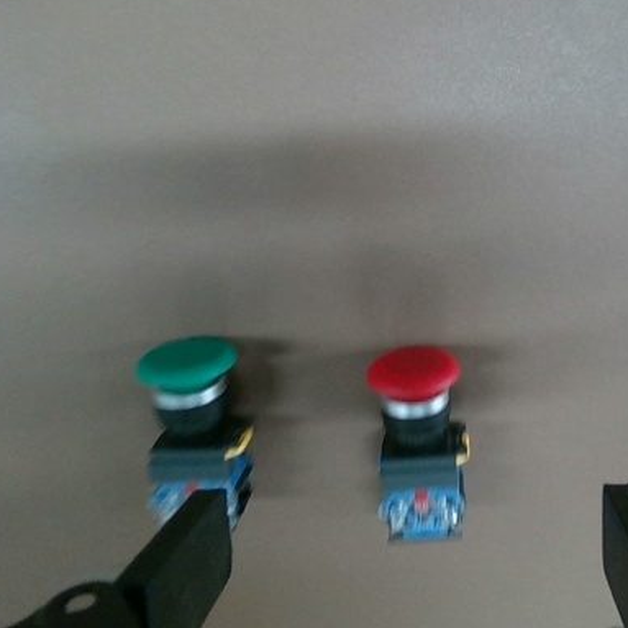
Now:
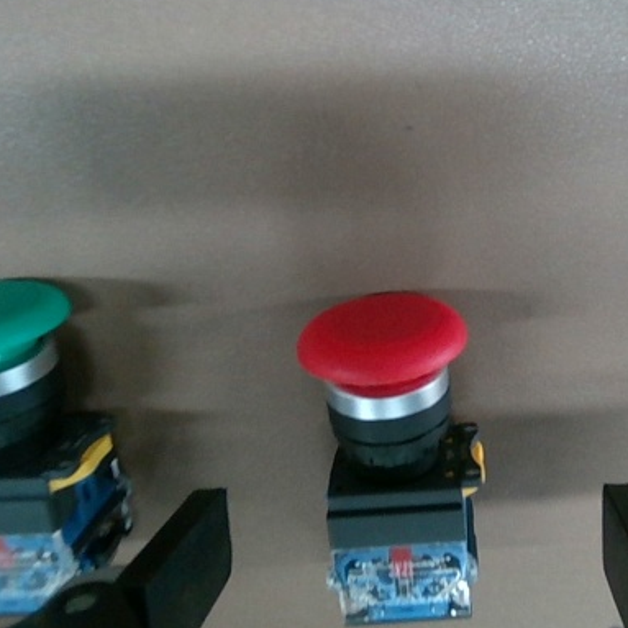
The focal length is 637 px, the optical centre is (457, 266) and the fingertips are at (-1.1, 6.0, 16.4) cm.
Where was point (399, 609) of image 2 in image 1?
[419, 533]
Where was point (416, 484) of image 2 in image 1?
[431, 454]
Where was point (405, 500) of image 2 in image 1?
[424, 464]
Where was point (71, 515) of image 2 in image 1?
[232, 474]
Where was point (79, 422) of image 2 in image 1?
[235, 421]
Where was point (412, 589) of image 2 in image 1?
[427, 519]
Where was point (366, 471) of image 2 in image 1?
[402, 447]
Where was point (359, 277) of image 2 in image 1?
[399, 337]
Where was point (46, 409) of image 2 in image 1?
[221, 412]
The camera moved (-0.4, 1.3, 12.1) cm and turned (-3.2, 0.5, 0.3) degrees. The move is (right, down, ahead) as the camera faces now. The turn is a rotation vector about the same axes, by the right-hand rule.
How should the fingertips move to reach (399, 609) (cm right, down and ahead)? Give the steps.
In image 1: (419, 533)
Lens distortion: small
Corrected for the turn = (419, 533) rotated by (3.2, -0.5, -0.3) degrees = (416, 492)
Disparity in y = 492 − 609 = -117 px
Pixels from centre = 492 − 266 = 226 px
Depth = (focal length × move down − pixels from centre × move ahead) / disparity = (637 × 1.3 − 226 × 12.1) / (-117) = (828.1 − 2734.6) / (-117) = -1906.5 / (-117) = 16.3 cm
Right of the camera = (x − centre x) × depth / focal length = (399 − 457) × 16.3 / 637 = -1.5 cm
Down from the camera = (y − centre y) × depth / focal length = (609 − 266) × 16.3 / 637 = 8.8 cm
From the fingertips = (right, down, depth) − fingertips = (-1.5, 8.8, 16.3) − (-1.1, 6.0, 16.4) = (-0.4, 2.8, -0.1) cm
Would the fingertips close on that exact spot? no
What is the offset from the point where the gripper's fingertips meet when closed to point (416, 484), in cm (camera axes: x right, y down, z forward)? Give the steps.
In image 1: (431, 454)
Lens distortion: small
Corrected for the turn = (431, 454) rotated by (3.2, -0.5, -0.3) degrees = (427, 416)
Disparity in y = 416 − 484 = -68 px
Pixels from centre = 416 − 266 = 150 px
Depth = (focal length × move down − pixels from centre × move ahead) / disparity = (637 × 1.3 − 150 × 12.1) / (-68) = (828.1 − 1815) / (-68) = -986.9 / (-68) = 14.5 cm
Right of the camera = (x − centre x) × depth / focal length = (416 − 457) × 14.5 / 637 = -0.9 cm
Down from the camera = (y − centre y) × depth / focal length = (484 − 266) × 14.5 / 637 = 5.0 cm
From the fingertips = (right, down, depth) − fingertips = (-0.9, 5.0, 14.5) − (-1.1, 6.0, 16.4) = (0.2, -1.0, -1.9) cm
Would the fingertips close on that exact spot? maybe
